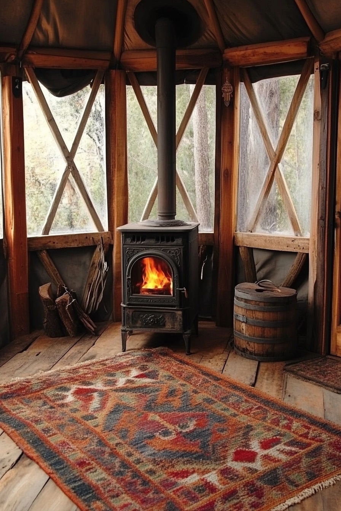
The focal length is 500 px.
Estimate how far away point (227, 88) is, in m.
4.590
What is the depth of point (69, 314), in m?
4.582
